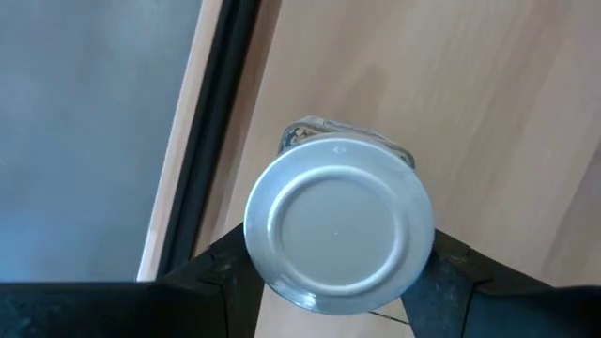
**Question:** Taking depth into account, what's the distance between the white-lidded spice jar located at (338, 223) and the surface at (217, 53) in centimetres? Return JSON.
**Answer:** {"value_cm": 17.9}

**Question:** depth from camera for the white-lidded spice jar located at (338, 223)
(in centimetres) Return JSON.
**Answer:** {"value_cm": 7.2}

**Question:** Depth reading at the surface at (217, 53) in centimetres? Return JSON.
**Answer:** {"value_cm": 20.9}

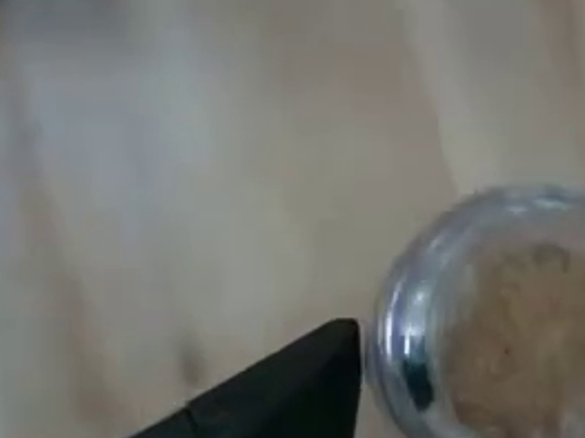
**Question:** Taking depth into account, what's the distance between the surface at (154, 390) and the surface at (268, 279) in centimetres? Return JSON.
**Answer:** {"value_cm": 2.8}

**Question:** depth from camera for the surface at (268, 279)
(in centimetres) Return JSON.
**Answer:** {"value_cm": 14.1}

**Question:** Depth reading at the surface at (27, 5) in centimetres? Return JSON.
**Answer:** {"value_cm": 15.4}

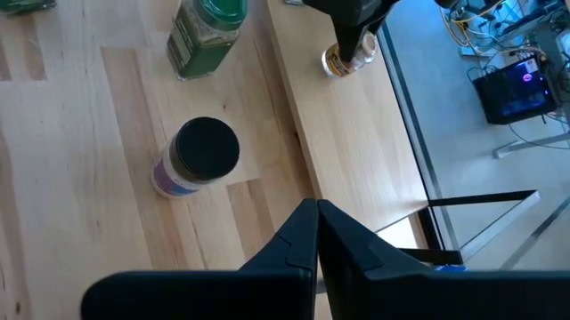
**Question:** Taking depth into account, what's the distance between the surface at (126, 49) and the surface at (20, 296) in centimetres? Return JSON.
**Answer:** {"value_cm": 22.8}

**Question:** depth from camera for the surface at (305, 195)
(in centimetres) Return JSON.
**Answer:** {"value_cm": 36.9}

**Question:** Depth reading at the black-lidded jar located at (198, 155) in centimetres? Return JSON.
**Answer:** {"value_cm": 19.1}

